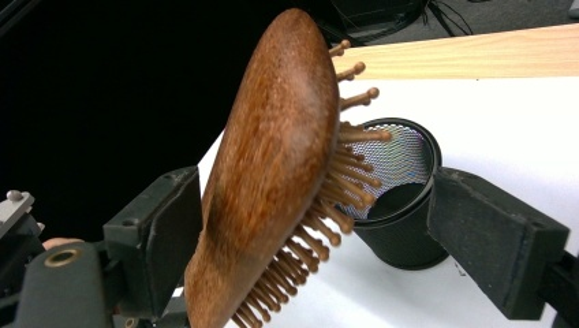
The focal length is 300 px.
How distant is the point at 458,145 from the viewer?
11.35 inches

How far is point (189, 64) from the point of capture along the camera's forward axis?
1.28 m

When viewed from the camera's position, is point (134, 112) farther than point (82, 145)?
Yes

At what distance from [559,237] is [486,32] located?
1.47m

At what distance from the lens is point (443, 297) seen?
8.88 inches

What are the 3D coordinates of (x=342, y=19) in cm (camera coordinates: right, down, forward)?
(27.0, -73.0, 150.5)

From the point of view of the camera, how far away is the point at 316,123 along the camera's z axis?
0.08m

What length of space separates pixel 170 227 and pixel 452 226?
7.6cm

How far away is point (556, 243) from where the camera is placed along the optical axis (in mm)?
61

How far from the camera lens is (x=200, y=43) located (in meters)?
1.30

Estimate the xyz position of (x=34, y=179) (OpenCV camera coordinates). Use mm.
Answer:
(-847, 54, 981)

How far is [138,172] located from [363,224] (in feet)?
4.04

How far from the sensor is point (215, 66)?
1.38 metres

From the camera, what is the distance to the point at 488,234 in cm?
7.1

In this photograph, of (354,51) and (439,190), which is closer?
(439,190)

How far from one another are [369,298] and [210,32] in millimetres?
1345

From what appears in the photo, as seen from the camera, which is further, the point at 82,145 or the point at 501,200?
the point at 82,145

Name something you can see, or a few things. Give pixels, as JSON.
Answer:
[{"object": "black mesh cup", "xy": [403, 205]}, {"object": "wooden bristles", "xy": [342, 178]}]
